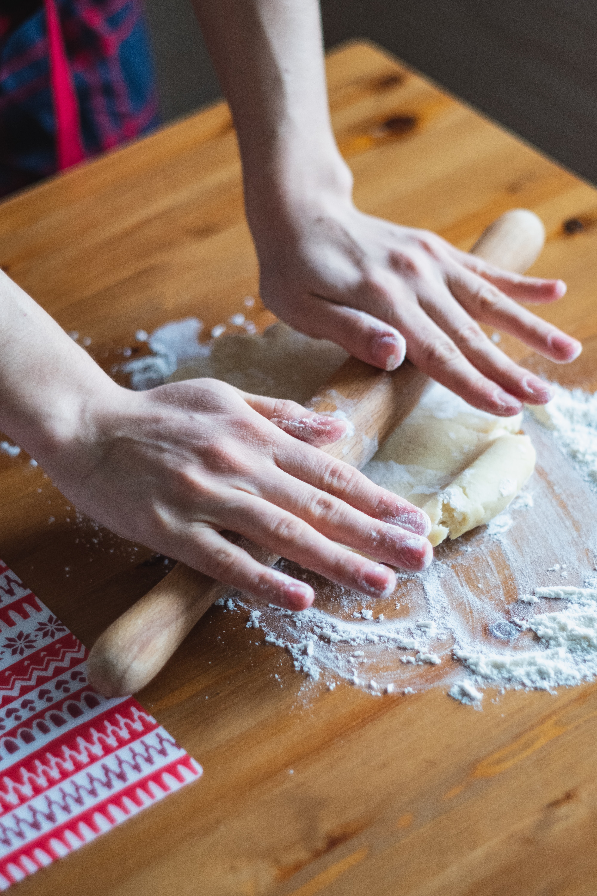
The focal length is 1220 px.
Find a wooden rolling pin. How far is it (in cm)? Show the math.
Pixel: (370, 427)
Opposite edges: (98, 689), (539, 219)
Span in pixels = sqrt((539 - 98)^2 + (689 - 219)^2) = 645 px
True span: about 31.9 cm
Distance from the camera = focal length * true span / span in pixels = 1220 * 31.9 / 645 = 60.3 cm
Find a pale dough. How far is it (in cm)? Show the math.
Pixel: (414, 451)
Opposite edges: (213, 341), (516, 492)
Span in pixels = sqrt((516 - 213)^2 + (492 - 341)^2) = 339 px
True span: about 18.1 cm
Distance from the camera = focal length * true span / span in pixels = 1220 * 18.1 / 339 = 65.1 cm
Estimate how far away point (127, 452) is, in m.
0.57
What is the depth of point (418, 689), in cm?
55.4
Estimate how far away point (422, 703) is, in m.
0.55
